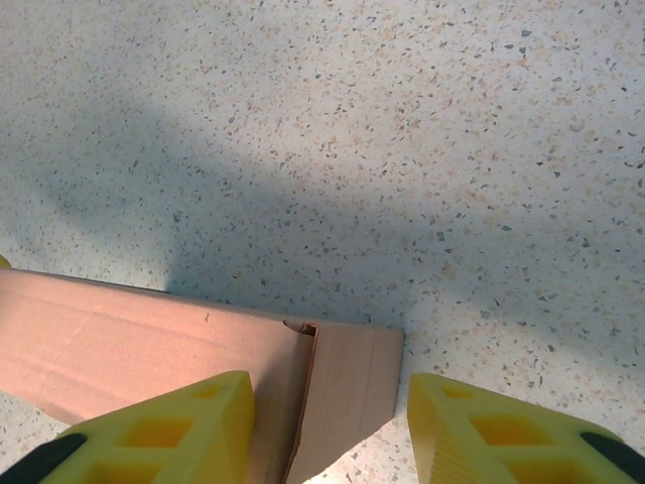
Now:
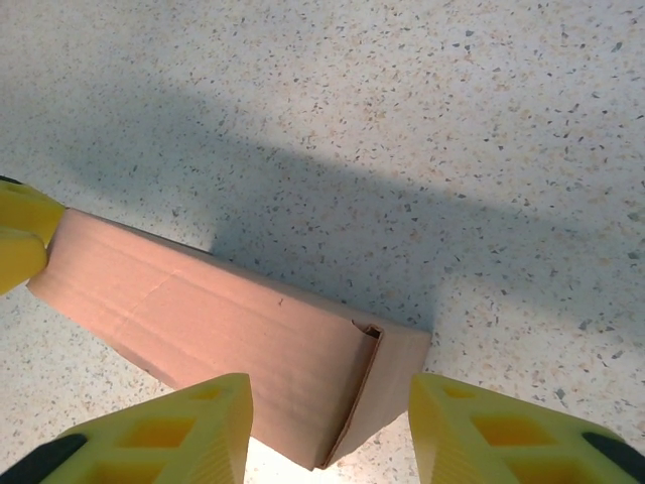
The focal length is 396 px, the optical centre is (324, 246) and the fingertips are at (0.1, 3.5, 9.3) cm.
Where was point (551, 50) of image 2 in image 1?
[628, 60]
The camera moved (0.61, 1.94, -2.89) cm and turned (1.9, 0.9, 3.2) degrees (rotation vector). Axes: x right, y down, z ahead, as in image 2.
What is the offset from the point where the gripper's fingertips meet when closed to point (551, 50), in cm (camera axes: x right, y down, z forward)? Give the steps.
Same point in image 1: (628, 60)
Lens distortion: small
Without the rotation = (628, 60) rotated by (-1.9, -0.9, -3.2) degrees = (604, 62)
Disparity in x = 604 - 551 = 53 px
Pixels from centre = 604 - 324 = 280 px
Depth = (focal length · move right - pixels from centre · move ahead) / disparity = (396 · 0.61 - 280 · (-2.89)) / 53 = (241.56 - (-809.2)) / 53 = 1050.76 / 53 = 19.8 cm
Right of the camera ≈ 11.6 cm
Down from the camera ≈ -9.9 cm
Offset = (right, down, depth) - fingertips = (11.6, -9.9, 19.8) - (0.1, 3.5, 9.3) = (11.5, -13.4, 10.5) cm
Would closing now pinch that exact spot? no
